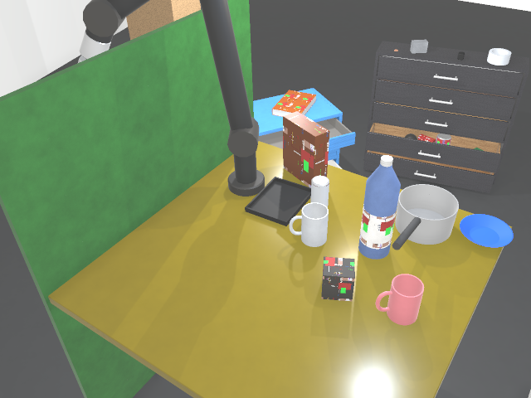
- straight-line distance the tray near x=280, y=201 to the pot near x=426, y=207: 0.46 m.
- depth to the pot near x=426, y=207: 1.61 m.
- which farther the tray near x=280, y=201 or the box near x=338, y=279: The tray.
- shallower of the point at x=303, y=47 and the point at x=474, y=225: The point at x=474, y=225.
- nearer of the point at x=76, y=161 and the point at x=255, y=153: The point at x=76, y=161.
- more remote of the plate near x=486, y=230 and the point at x=517, y=34: The point at x=517, y=34.
